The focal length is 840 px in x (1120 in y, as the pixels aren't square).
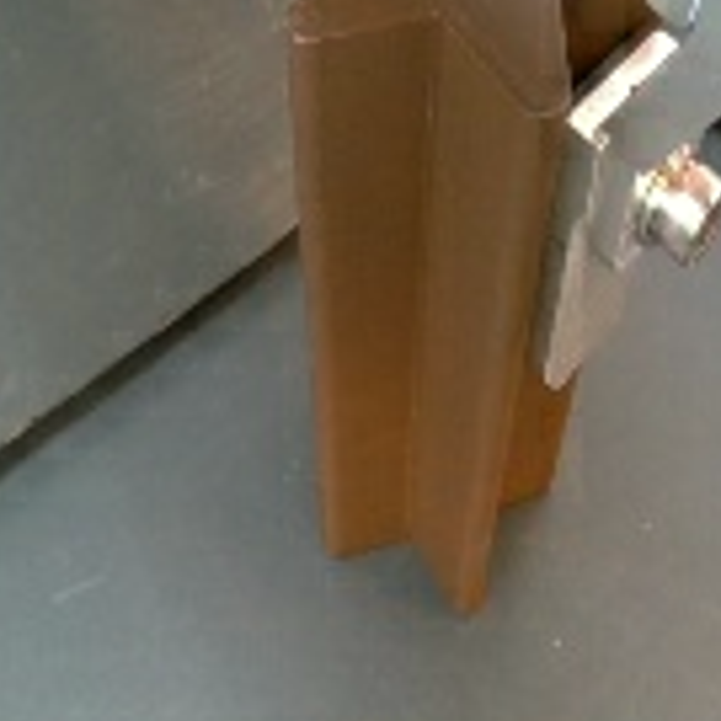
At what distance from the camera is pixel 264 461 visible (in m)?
0.193

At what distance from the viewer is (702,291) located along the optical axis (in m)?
0.219

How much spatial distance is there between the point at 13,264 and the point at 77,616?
0.193ft

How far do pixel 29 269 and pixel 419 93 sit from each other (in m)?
0.104

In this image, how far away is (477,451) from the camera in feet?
0.495

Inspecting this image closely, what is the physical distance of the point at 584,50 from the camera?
12.4 cm

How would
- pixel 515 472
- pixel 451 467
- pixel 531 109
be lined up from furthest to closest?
pixel 515 472
pixel 451 467
pixel 531 109

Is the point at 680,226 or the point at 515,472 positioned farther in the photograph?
the point at 515,472

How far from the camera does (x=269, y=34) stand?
21.2 centimetres

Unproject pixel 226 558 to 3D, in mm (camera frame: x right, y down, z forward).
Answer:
(-29, 32, 182)

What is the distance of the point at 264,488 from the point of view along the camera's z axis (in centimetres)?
19.0

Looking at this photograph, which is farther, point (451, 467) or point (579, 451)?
point (579, 451)

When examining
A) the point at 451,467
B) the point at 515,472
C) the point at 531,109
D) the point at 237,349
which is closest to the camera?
the point at 531,109

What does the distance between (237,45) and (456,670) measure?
4.84 inches

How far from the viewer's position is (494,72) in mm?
112

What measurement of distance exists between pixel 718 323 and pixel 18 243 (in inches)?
6.70

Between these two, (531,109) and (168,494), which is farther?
(168,494)

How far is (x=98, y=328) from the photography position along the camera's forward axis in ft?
0.637

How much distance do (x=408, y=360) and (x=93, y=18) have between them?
9.6 cm

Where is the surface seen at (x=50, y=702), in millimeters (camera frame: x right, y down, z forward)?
(-61, 51, 167)

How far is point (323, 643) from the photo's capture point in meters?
0.172

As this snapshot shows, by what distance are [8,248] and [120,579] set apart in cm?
5.9

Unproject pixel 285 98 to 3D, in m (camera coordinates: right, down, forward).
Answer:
(-0.019, -0.050, 0.215)
